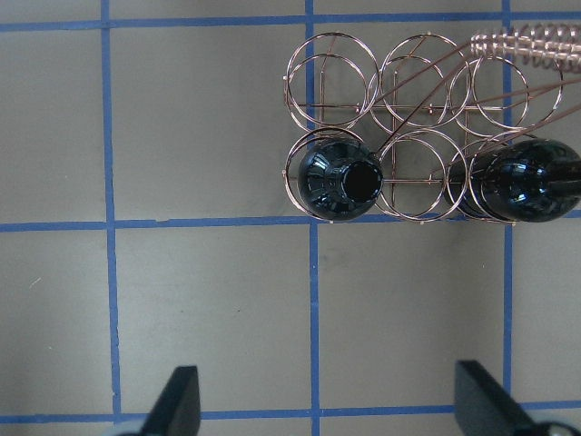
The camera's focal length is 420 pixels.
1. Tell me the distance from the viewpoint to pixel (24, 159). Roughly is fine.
20 inches.
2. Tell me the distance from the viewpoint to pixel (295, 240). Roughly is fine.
20 inches.
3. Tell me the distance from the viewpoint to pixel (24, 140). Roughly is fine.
20 inches.
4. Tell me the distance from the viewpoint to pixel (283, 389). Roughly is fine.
20 inches.
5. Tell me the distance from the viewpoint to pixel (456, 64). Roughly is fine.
20 inches.
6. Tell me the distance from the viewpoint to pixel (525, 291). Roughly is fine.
20 inches.
